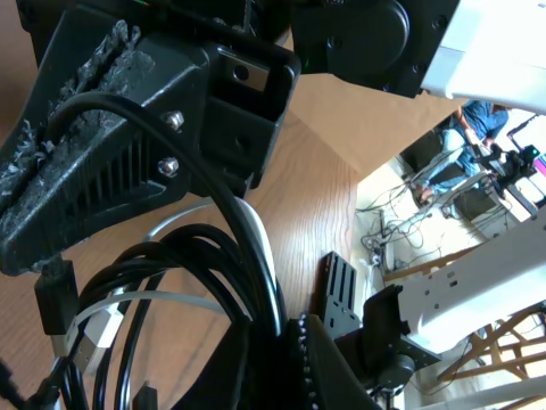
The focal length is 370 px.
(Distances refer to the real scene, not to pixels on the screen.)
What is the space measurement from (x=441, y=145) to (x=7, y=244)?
392.3cm

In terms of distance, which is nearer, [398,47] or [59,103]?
[59,103]

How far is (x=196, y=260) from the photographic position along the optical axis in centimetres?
11.4

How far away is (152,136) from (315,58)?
11.4 cm

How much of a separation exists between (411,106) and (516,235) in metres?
0.58

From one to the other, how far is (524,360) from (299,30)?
2231 mm

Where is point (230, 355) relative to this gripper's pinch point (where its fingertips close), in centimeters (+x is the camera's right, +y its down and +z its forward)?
(-0.8, -0.5, -2.4)

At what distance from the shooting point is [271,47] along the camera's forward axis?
0.429ft

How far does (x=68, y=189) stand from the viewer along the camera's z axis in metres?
0.10

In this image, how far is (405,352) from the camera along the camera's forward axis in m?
0.38

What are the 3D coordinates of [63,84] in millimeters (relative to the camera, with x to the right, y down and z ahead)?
(-60, -34, 105)

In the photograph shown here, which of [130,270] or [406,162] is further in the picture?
[406,162]

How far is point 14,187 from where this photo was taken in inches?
3.65

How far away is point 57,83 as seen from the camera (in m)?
0.10

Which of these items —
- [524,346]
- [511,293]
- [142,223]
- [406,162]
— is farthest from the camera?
[406,162]

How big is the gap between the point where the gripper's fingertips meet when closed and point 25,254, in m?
0.07

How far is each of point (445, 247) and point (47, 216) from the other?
3.75 meters

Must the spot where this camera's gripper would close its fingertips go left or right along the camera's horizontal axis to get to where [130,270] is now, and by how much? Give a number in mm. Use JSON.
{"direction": "left", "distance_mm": 48}

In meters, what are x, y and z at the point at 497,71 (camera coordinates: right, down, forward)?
(0.117, -0.070, 0.190)

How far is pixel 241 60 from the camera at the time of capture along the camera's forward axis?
0.13m

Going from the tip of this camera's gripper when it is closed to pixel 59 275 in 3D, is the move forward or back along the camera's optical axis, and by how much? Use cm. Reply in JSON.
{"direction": "forward", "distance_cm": 2.6}

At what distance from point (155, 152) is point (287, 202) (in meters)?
0.54

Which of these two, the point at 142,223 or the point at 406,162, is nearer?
the point at 142,223

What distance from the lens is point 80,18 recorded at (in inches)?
4.44

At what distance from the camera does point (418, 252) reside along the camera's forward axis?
301.8 centimetres

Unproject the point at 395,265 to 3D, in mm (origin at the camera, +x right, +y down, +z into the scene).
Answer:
(890, 442, 2675)

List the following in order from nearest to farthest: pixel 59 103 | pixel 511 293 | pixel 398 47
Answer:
1. pixel 59 103
2. pixel 398 47
3. pixel 511 293
